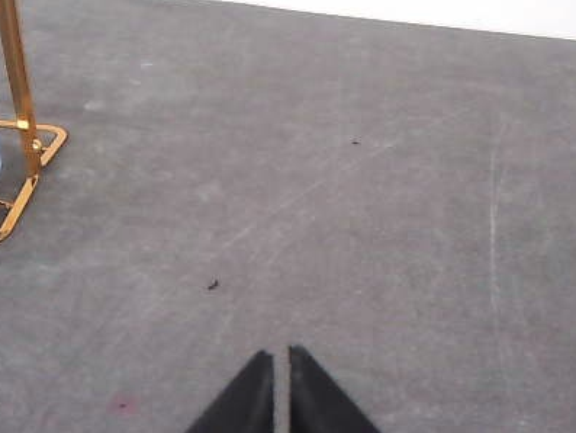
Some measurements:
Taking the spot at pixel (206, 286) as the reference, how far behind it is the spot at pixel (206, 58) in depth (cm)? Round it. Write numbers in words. twenty-four centimetres
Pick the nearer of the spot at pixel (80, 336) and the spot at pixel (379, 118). the spot at pixel (80, 336)
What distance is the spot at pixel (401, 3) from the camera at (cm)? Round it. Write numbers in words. sixty-eight centimetres
